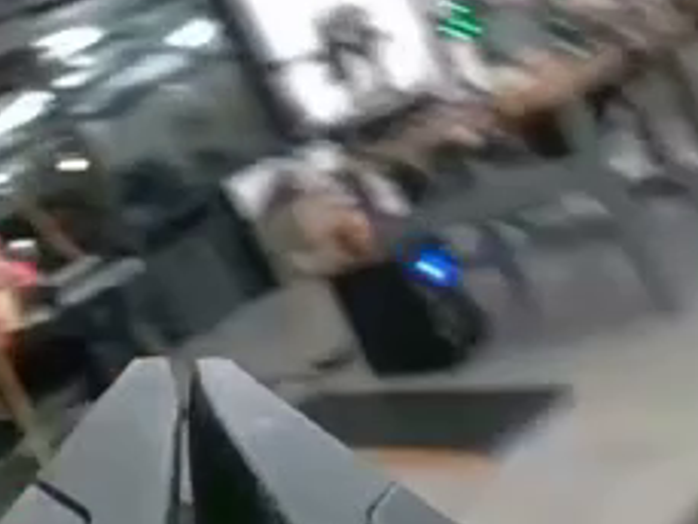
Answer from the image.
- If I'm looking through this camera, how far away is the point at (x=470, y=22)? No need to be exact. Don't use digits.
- three hundred seventy centimetres
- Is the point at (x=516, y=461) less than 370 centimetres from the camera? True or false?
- true
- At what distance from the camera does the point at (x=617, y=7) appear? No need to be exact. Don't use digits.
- three hundred forty-seven centimetres
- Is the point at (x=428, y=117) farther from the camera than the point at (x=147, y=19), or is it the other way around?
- the point at (x=147, y=19)
